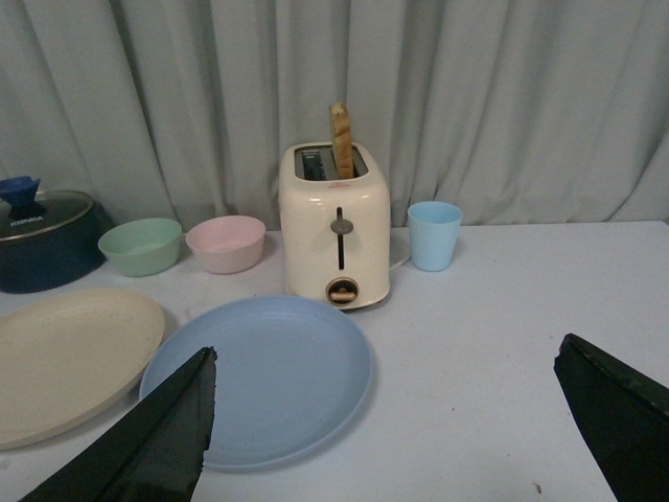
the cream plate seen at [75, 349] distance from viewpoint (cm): 48
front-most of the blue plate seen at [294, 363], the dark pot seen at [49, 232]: blue plate
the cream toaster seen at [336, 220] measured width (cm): 13
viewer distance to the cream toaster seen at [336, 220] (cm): 45
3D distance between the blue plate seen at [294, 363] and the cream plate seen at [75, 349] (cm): 26
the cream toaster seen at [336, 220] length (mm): 182
